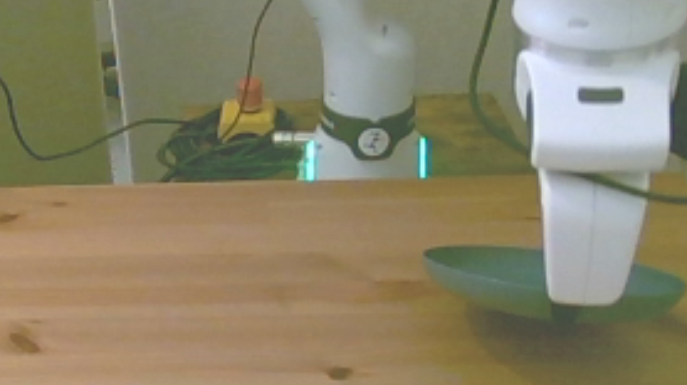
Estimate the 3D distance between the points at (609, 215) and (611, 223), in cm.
0.4
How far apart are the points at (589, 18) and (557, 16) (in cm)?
1.6
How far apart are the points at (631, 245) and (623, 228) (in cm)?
1.1
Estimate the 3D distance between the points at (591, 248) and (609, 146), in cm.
5.4
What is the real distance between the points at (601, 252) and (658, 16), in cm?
11.8
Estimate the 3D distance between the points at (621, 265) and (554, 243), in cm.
3.5
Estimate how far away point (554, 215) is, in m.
0.49
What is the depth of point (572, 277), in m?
0.50
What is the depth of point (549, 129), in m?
0.48
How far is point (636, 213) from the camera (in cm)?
47.6
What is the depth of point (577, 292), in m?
0.51
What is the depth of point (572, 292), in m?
0.51
